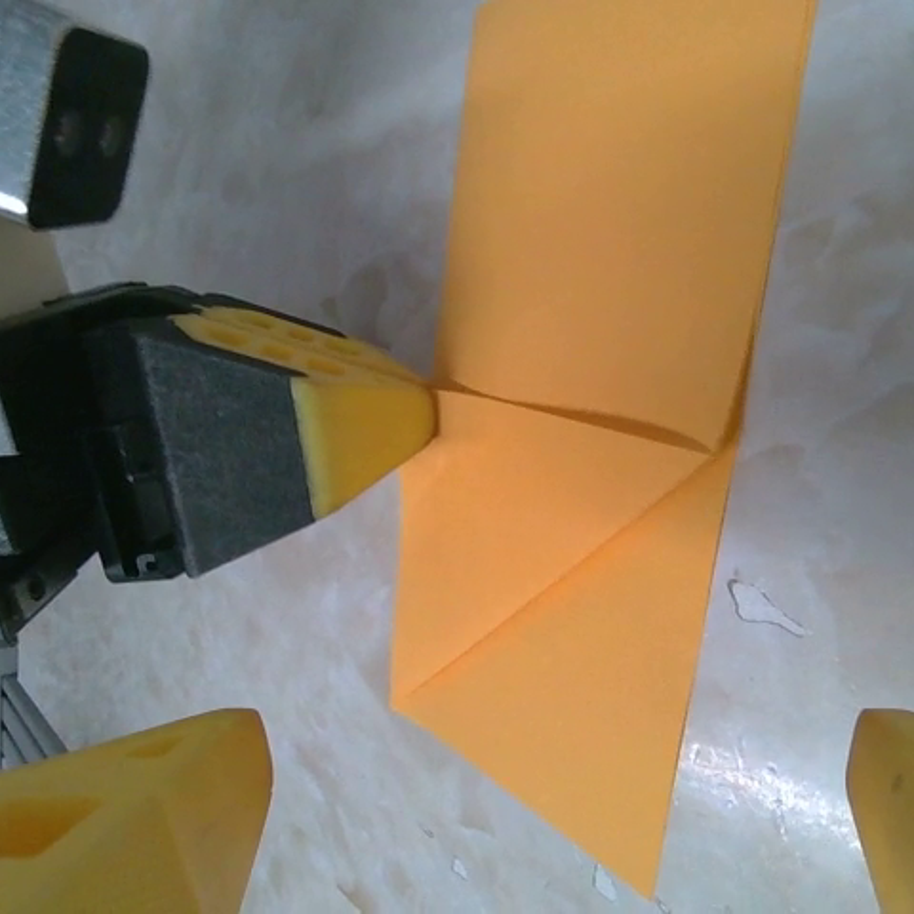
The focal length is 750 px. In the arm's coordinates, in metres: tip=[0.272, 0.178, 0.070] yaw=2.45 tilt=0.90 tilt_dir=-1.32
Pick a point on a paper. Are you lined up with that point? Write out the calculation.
Paper: pixel (625, 141)
Spot straight below the gripper: (798, 664)
Error right in the picture: about -0.037 m
Error up in the picture: about 0.107 m
Picture right, in the arm's axes = (cos(yaw), sin(yaw)) = (cos(2.45), sin(2.45)) = (-0.770, 0.638)
Picture up, in the arm's axes = (-sin(yaw), cos(yaw)) = (-0.638, -0.770)
Move = error right * picture right + error up * picture up = -0.037 * (-0.770, 0.638) + 0.107 * (-0.638, -0.770) = (-0.040, -0.106) m
New position = tip + move = (0.272, 0.178) + (-0.040, -0.106) = (0.232, 0.072) m
Distance to move = sqrt((-0.040)^2 + (-0.106)^2) = 0.113 m
Lined up (within 0.02 m)? 0.113 >= 0.02, so no
